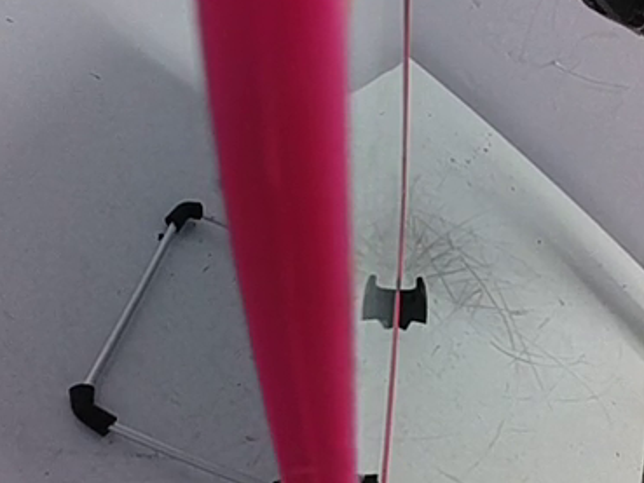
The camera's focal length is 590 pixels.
more distant: point (x=430, y=150) or point (x=412, y=44): point (x=412, y=44)
point (x=463, y=149) depth (from camera): 634 millimetres
distance from camera to point (x=187, y=88): 449 millimetres
point (x=609, y=86) camera distance: 651 millimetres
estimated depth of point (x=243, y=431): 282 millimetres
point (x=143, y=435) depth estimate: 254 millimetres
line length point (x=187, y=88) to point (x=243, y=431): 279 millimetres
